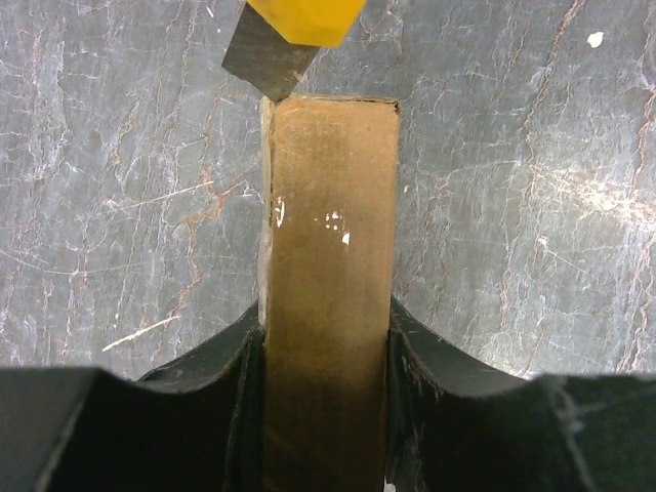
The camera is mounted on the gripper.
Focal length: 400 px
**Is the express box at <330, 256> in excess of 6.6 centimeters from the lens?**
yes

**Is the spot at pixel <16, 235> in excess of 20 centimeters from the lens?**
yes

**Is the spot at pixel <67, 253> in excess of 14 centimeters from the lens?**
yes

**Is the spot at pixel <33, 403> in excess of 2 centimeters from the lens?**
yes

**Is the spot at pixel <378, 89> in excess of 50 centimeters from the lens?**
no

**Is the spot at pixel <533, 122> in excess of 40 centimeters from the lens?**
no

